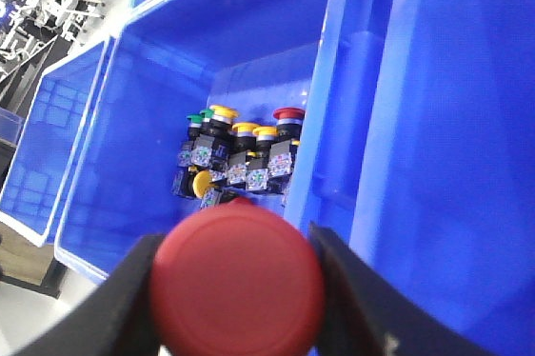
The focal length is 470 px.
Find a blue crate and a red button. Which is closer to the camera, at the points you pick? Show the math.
Blue crate: at (38, 179), depth ≈ 102.1 cm
Red button: at (237, 281), depth ≈ 9.8 cm
Compare the depths: 9.8 < 102.1
Closer: red button
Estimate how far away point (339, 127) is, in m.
0.28
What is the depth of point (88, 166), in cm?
61.1
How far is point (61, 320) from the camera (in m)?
0.08
